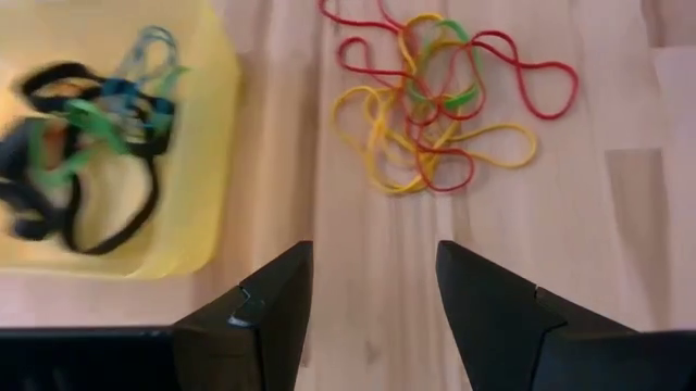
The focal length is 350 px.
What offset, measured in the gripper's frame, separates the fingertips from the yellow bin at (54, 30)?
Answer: 240 mm to the left, 85 mm up and 201 mm forward
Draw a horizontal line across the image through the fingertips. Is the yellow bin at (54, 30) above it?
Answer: yes
